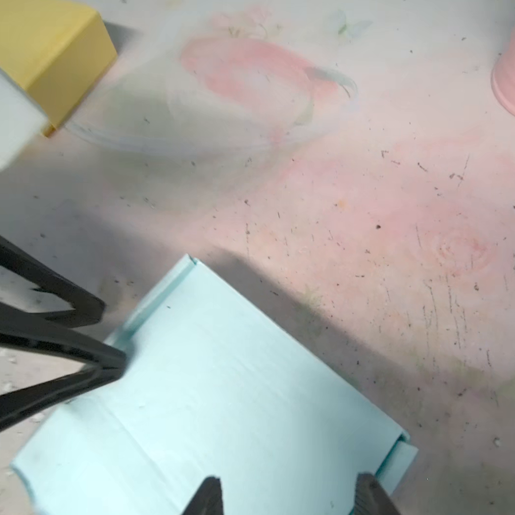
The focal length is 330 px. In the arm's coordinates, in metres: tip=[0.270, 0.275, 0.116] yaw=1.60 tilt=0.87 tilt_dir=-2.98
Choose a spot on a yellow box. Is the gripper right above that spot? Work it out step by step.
Yellow box: at (41, 36)
Spot straight below the gripper: (301, 477)
Gap right in the picture ≈ -0.221 m
Gap up in the picture ≈ 0.327 m
Picture right, in the arm's axes = (cos(yaw), sin(yaw)) = (cos(1.60), sin(1.60)) = (-0.029, 1.000)
Picture up, in the arm's axes = (-sin(yaw), cos(yaw)) = (-1.000, -0.029)
Move = gap right * picture right + gap up * picture up = -0.221 * (-0.029, 1.000) + 0.327 * (-1.000, -0.029) = (-0.321, -0.230) m
Goal = tip + move = (0.270, 0.275) + (-0.321, -0.230) = (-0.051, 0.045) m
Length of the move = sqrt((-0.321)^2 + (-0.230)^2) = 0.395 m
Lined up (within 0.02 m)? 0.395 >= 0.02, so no
